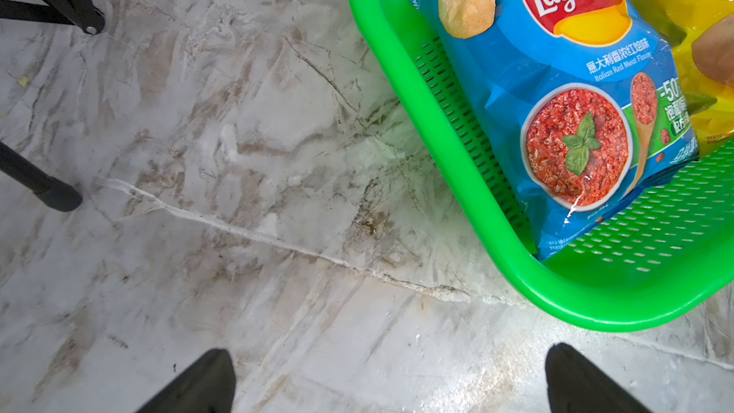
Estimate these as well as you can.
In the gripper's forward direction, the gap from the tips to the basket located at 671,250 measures 8 cm.
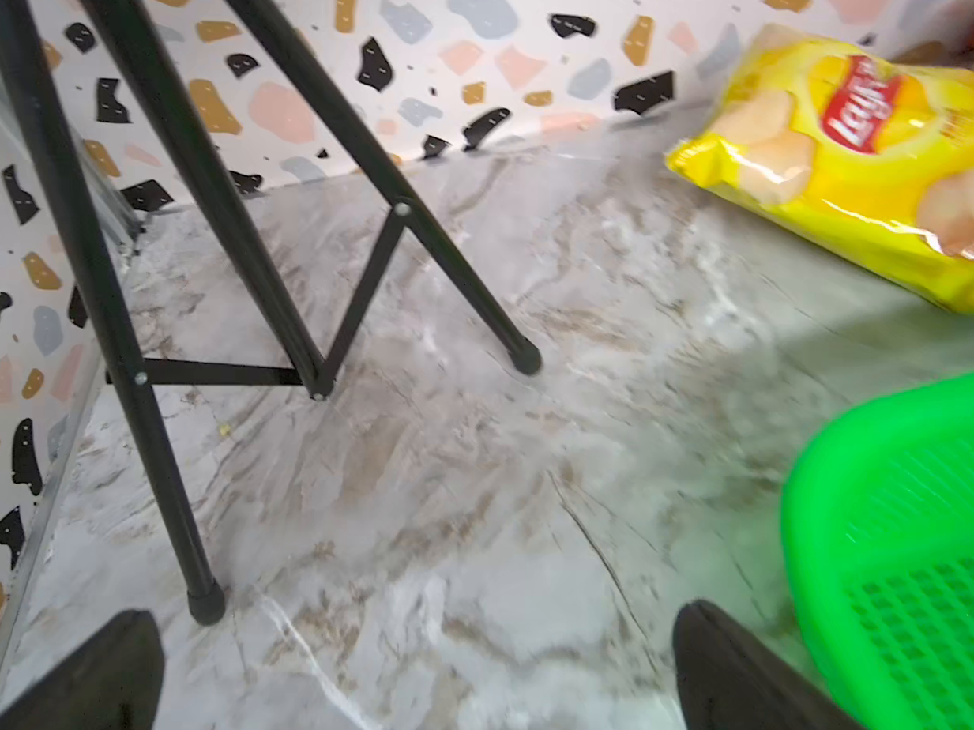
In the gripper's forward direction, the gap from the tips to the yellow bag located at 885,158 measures 25 cm.
